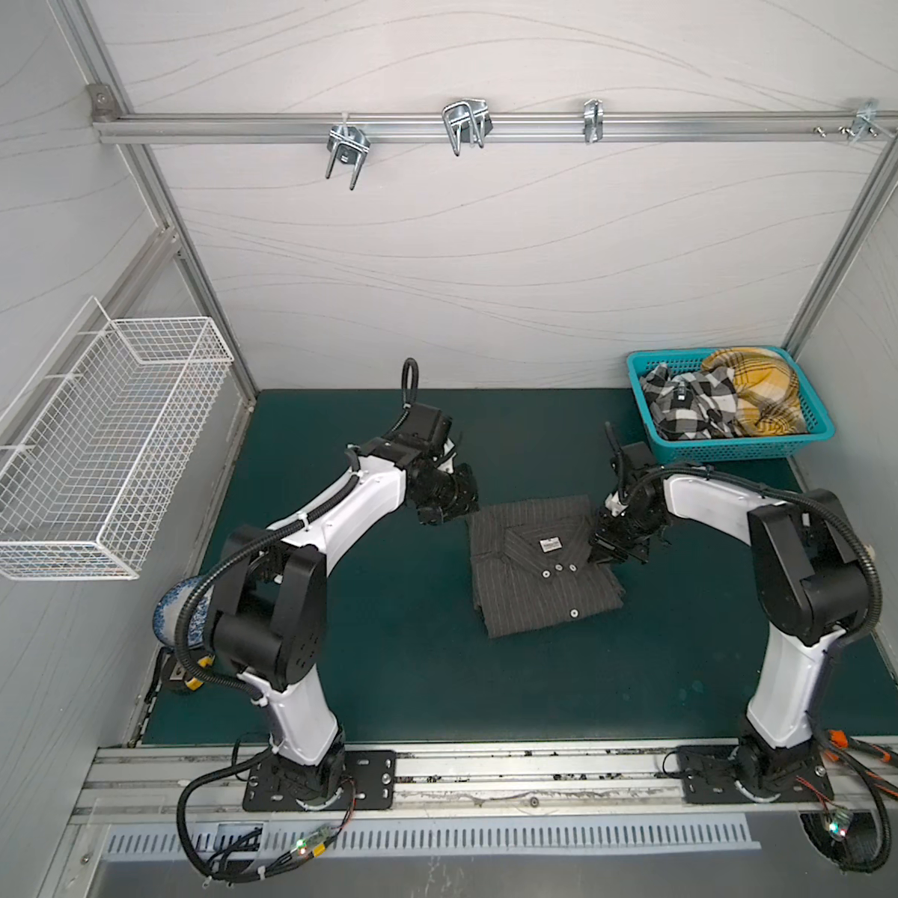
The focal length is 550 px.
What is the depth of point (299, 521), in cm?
51.3
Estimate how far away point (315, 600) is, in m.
0.473
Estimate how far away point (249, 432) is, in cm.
117.8
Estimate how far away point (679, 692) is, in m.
0.832
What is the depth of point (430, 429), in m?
0.749
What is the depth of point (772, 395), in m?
1.093
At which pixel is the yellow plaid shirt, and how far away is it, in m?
(768, 389), 1.093 m
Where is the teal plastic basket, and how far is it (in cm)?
(747, 402), 110.6 cm
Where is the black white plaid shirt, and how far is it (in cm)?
(701, 403), 109.1 cm
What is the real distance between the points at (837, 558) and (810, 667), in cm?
12.5
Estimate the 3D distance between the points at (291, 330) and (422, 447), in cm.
57.1
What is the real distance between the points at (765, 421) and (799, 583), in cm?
63.3
